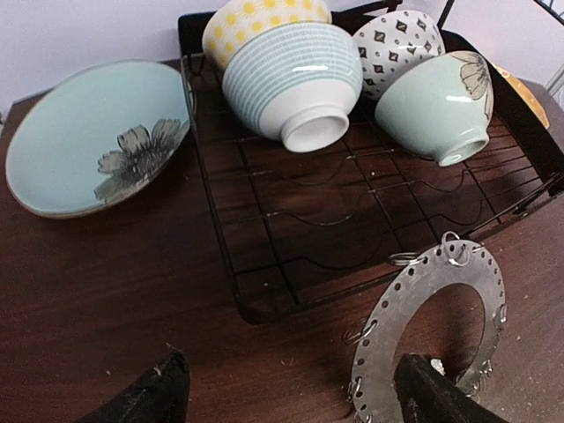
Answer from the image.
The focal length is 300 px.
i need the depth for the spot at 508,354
Close to 0.204 m.

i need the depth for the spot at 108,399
Close to 0.150 m.

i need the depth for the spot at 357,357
Close to 0.142 m.

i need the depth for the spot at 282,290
Close to 0.205 m.

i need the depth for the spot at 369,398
Close to 0.146 m.

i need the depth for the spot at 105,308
Close to 0.177 m.

